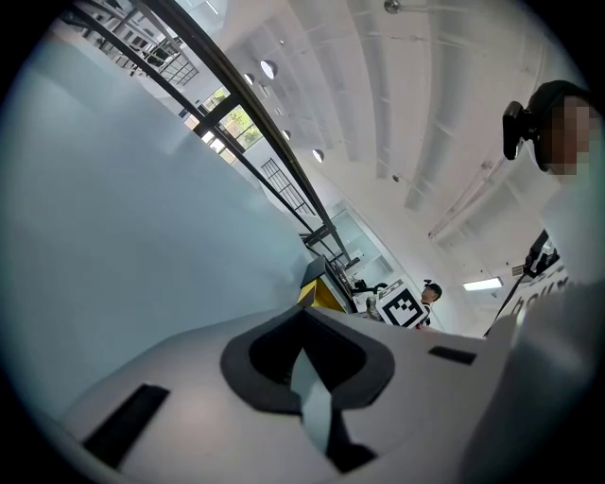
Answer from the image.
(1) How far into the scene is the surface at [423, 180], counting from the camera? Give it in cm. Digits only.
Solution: 265
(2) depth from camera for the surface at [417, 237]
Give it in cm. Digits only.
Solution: 370
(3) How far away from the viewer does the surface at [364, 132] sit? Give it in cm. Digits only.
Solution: 328
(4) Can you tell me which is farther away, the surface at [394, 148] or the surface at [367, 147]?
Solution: surface at [367, 147]
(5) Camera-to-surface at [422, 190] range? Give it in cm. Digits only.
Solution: 290
